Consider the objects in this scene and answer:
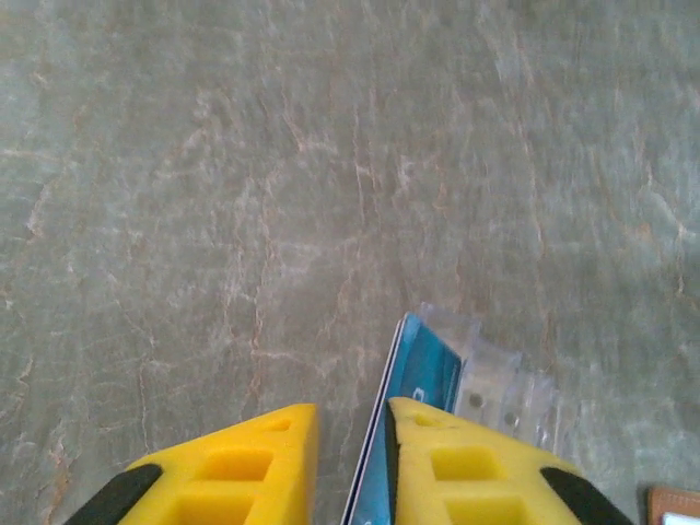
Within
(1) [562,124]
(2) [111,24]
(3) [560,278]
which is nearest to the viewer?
(3) [560,278]

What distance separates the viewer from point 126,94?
31.5 centimetres

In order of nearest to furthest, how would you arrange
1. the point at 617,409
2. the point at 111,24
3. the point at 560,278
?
the point at 617,409
the point at 560,278
the point at 111,24

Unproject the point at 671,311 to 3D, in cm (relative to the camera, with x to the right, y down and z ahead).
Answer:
(20.3, 3.0, 26.5)

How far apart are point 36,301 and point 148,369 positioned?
0.083 meters

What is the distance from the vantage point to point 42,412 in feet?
0.759

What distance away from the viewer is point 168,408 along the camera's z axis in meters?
0.234

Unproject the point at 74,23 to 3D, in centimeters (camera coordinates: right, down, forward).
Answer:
(-21.5, -19.2, 34.0)

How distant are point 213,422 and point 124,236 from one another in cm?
13.1

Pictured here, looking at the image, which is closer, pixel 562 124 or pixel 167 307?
pixel 167 307

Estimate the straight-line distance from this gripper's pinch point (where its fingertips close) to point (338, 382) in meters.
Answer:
0.153

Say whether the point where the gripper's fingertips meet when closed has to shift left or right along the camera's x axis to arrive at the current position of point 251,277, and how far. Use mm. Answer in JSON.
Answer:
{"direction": "left", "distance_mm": 59}

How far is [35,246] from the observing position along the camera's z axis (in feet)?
0.878

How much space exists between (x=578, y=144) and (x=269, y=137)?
223 mm

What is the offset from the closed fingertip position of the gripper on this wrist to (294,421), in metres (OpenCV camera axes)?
(-0.011, -0.004, -0.011)

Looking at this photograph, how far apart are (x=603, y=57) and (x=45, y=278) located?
437 mm

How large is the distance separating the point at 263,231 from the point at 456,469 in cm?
22.3

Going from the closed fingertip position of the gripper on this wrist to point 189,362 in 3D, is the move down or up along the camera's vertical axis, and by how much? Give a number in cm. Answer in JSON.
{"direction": "down", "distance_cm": 2.2}

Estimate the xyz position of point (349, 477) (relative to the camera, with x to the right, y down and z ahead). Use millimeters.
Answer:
(3, 112, 224)

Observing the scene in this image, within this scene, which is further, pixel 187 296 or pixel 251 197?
pixel 251 197

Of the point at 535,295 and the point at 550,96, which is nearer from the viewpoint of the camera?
the point at 535,295

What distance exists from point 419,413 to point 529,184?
25.5 centimetres

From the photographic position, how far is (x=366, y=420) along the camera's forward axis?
0.235m

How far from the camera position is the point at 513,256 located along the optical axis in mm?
275

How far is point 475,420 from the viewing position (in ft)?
0.776

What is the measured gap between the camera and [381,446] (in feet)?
0.419

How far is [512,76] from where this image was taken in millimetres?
333
